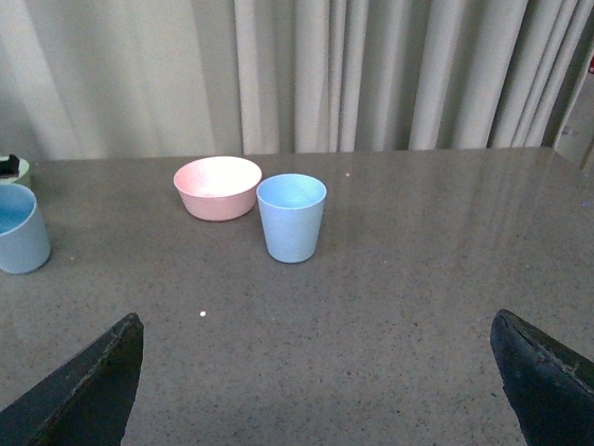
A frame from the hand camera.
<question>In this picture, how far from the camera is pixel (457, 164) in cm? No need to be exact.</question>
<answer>72 cm</answer>
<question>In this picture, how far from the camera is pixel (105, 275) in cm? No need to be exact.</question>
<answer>47 cm</answer>
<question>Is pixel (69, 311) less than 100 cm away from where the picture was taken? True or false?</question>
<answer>true</answer>
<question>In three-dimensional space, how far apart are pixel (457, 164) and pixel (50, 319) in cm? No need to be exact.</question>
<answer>64 cm</answer>
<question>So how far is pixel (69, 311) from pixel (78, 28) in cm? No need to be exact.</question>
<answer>44 cm</answer>
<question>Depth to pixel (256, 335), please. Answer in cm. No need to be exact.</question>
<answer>40 cm</answer>
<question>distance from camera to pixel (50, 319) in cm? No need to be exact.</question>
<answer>41 cm</answer>
